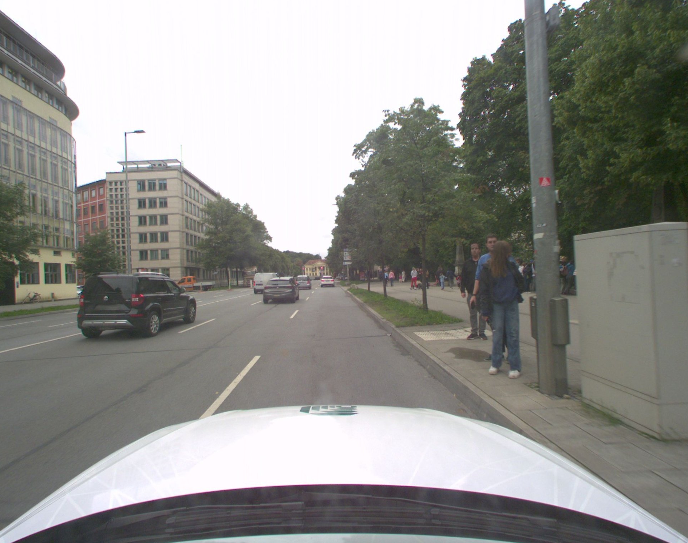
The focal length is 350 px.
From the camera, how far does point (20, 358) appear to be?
636 centimetres

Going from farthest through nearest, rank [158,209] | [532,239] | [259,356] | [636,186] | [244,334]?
[158,209] → [532,239] → [636,186] → [244,334] → [259,356]

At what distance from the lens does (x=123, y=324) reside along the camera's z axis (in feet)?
24.4

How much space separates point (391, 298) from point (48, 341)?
12409 millimetres

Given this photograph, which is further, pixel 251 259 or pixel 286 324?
pixel 251 259

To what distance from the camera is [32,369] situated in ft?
18.3

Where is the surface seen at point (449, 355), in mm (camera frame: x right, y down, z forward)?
(1661, 1332, 5642)

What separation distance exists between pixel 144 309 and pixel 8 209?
1583 centimetres

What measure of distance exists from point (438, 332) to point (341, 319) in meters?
4.39

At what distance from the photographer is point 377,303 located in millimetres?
15062

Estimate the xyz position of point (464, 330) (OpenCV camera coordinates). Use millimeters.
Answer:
(2620, 1280, 7752)

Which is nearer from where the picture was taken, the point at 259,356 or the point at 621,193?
the point at 259,356

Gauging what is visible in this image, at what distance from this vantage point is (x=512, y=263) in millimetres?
5127

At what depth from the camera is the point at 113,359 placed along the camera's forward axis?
245 inches

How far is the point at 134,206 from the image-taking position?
5866 cm

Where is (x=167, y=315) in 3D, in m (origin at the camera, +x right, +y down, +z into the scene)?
(-5.07, 1.26, 9.63)

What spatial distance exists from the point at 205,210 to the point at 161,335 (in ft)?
186

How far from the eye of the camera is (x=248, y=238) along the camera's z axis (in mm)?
60801

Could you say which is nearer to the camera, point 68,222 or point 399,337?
point 399,337

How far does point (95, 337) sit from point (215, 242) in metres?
55.6

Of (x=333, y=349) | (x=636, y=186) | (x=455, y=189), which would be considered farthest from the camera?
(x=636, y=186)

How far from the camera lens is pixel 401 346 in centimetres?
729

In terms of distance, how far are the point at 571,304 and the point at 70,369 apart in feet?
45.5
